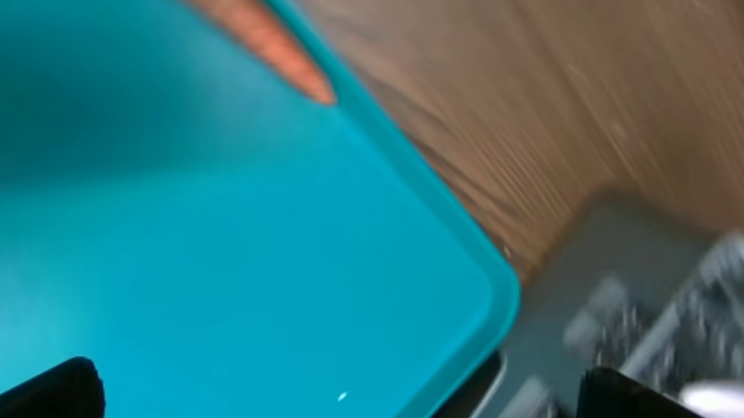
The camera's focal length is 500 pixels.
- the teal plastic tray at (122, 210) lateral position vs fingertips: Left 117 millimeters
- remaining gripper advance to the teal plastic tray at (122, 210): 168 millimeters
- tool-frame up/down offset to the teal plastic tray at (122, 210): Down 46 millimeters
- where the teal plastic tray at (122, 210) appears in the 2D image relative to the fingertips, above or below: Above
